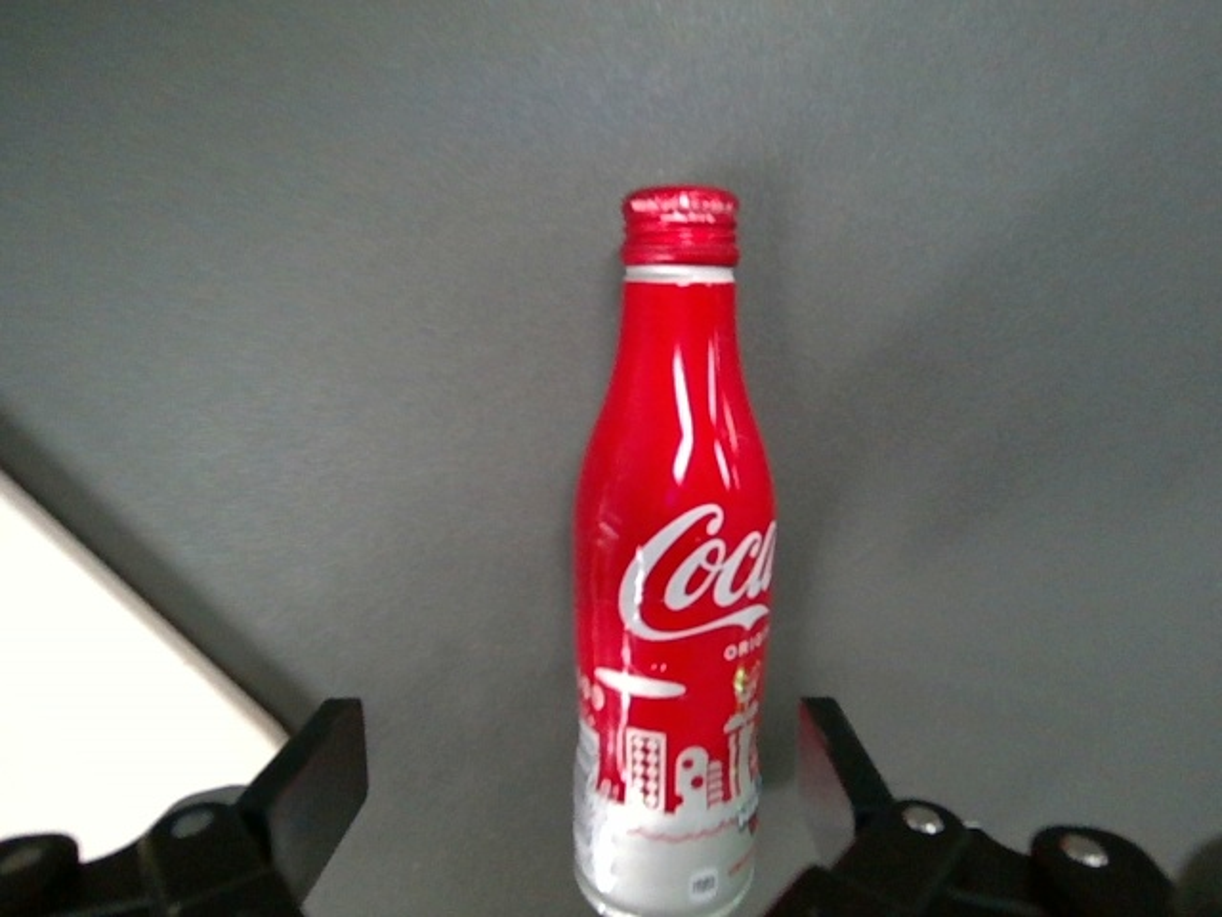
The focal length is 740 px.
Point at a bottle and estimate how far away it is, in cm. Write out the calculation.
Position in the image: (676, 514)
Endpoints: (575, 551), (772, 552)
Size in pixels = sqrt((772 - 575)^2 + (552 - 551)^2) = 197 px
True size: about 4.5 cm
Distance = focal length * true size / size in pixels = 740 * 4.5 / 197 = 16.9 cm
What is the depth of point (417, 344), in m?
0.20
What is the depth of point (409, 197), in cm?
19.2
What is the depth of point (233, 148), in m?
0.19
